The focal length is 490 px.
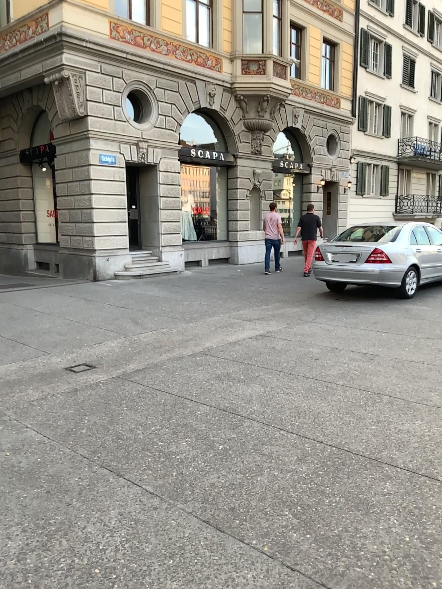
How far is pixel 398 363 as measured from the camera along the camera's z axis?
4832mm

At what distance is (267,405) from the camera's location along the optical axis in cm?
392

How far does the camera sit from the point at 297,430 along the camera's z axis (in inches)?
135

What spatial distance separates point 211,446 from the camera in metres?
3.20

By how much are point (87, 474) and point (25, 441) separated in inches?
28.1

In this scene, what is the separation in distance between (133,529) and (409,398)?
8.26ft

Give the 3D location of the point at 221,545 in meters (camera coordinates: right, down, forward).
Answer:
(0.00, 1.15, 2.23)

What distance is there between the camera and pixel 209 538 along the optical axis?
89.7 inches

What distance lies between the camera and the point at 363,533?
2.29 meters

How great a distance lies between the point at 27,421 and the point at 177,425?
1143mm

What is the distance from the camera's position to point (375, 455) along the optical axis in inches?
119

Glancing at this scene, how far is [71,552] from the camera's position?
2.22m

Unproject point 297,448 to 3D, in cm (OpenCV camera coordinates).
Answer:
(48, 100, 315)

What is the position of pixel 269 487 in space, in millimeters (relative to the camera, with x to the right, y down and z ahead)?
(260, 1070, 2693)

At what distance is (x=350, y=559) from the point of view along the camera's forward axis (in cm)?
212
